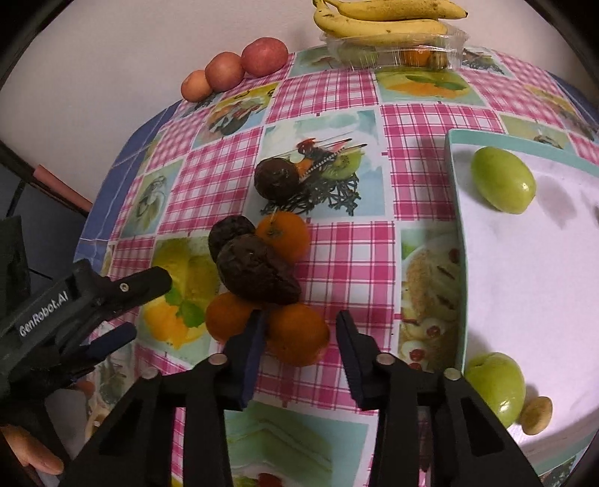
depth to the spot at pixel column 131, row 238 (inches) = 10
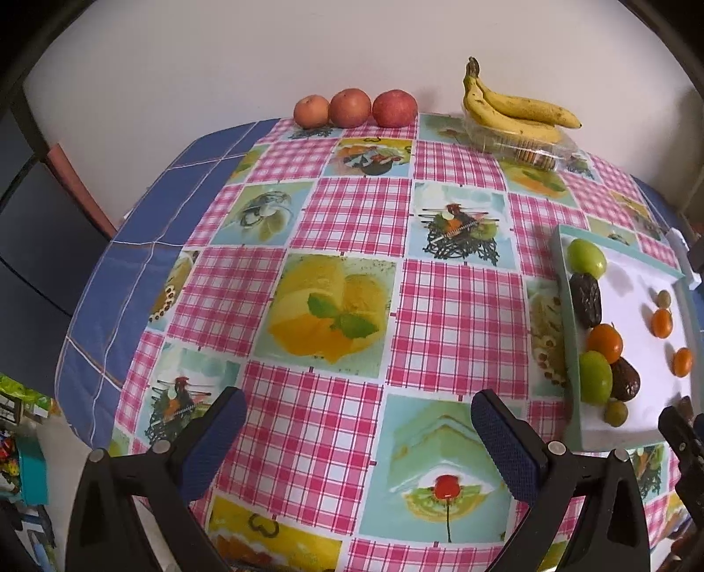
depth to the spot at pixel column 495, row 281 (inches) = 9
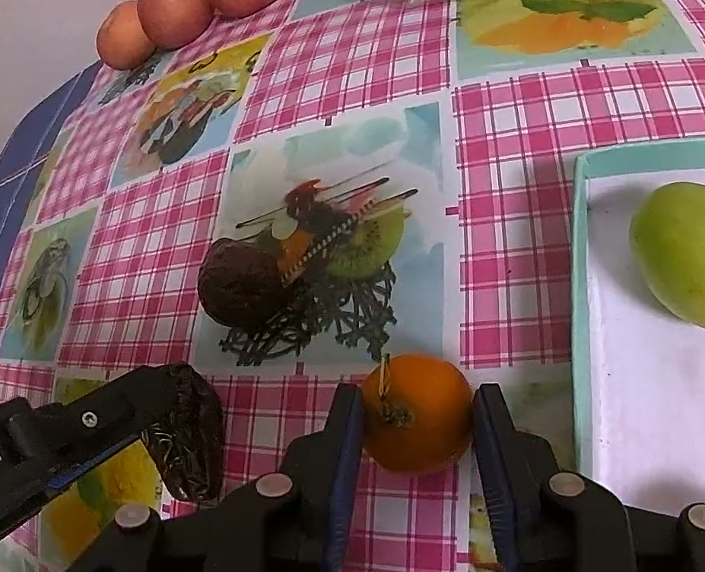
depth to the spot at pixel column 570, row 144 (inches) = 6
